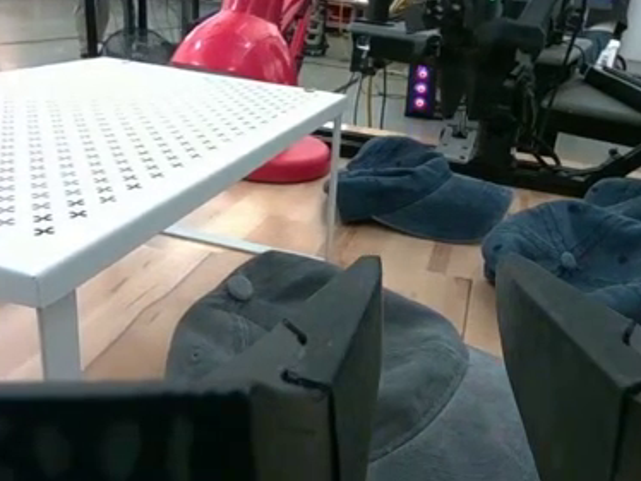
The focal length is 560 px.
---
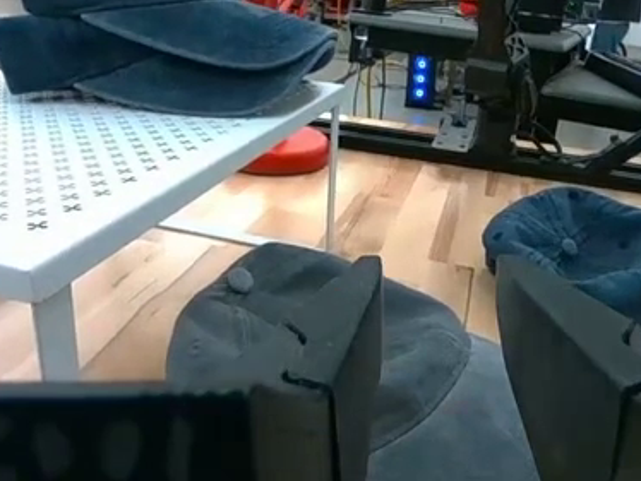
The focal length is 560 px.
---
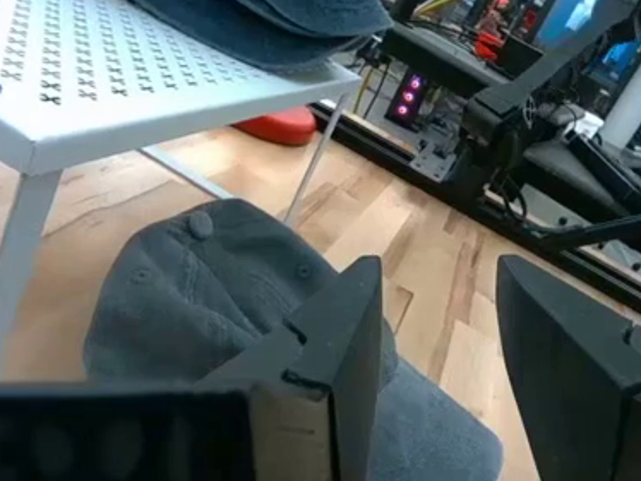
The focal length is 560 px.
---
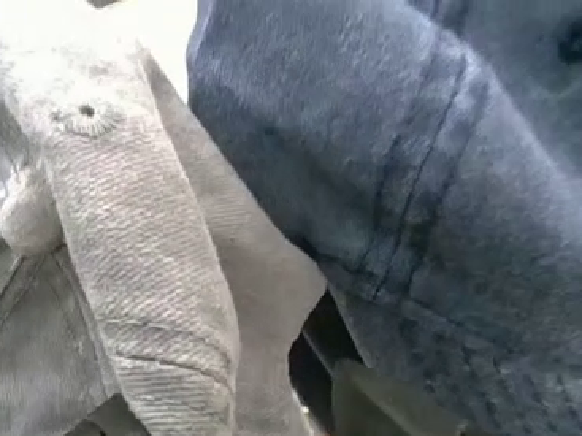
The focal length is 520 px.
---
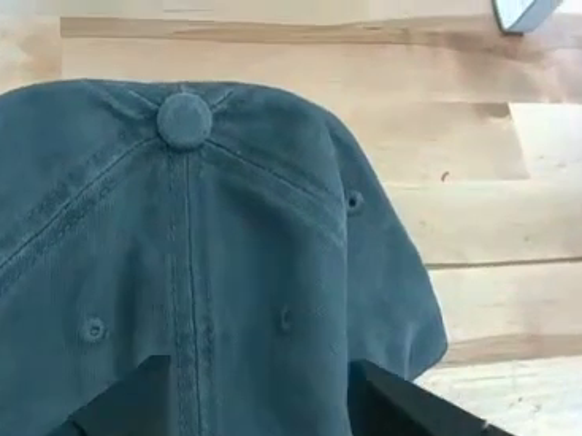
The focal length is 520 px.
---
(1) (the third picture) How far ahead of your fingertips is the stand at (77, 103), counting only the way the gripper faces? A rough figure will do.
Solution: 8 cm.
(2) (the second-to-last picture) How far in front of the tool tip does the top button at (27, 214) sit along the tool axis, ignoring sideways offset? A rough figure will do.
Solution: That'd be 2 cm.
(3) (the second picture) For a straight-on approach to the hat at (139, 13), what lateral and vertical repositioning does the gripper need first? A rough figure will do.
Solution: Move 16 cm to the left and 4 cm up to align with the hat at (139, 13).
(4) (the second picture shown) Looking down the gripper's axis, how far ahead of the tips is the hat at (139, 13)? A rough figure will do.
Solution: Approximately 25 cm.
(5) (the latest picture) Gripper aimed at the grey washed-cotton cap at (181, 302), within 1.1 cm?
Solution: no
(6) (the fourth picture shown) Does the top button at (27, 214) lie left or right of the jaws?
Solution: I'm going with left.
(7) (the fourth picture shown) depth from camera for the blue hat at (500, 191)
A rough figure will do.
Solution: About 10 cm.
